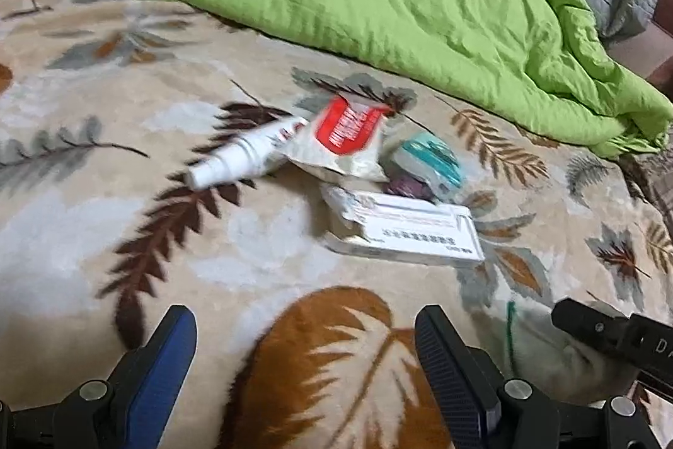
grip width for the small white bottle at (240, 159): 1.2 inches
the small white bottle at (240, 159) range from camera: 9.4 inches
